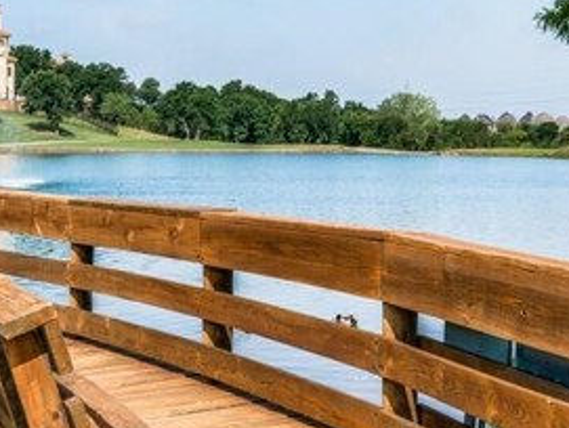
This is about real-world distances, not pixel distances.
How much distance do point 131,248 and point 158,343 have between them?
659 millimetres

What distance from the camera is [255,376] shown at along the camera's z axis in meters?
6.27

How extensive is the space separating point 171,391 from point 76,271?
1679mm

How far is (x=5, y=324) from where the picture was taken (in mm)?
2751

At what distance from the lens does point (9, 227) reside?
27.4 ft

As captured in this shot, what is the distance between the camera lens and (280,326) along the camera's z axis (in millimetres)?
5813

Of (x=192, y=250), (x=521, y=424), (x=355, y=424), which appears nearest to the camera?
(x=521, y=424)

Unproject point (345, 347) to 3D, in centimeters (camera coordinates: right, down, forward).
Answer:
(29, 62, 530)

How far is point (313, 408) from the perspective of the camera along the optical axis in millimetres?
5759

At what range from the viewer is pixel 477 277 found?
14.1ft

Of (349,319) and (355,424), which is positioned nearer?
(355,424)

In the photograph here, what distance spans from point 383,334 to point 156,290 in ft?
7.77

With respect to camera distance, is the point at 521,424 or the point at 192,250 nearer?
the point at 521,424

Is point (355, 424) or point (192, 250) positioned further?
point (192, 250)

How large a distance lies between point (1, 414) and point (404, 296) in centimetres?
168

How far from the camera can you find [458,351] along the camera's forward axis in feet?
15.4

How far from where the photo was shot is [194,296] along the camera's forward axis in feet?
21.6

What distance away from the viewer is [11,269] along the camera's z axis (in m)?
8.72

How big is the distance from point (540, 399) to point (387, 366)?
1087 millimetres

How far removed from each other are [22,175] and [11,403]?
54.2 m

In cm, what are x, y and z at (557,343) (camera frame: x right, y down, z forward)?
(93, 44, 383)

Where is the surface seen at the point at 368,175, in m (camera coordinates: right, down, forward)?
(4.82, -2.23, 64.40)

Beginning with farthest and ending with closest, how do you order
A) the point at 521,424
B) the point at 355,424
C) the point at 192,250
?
the point at 192,250
the point at 355,424
the point at 521,424
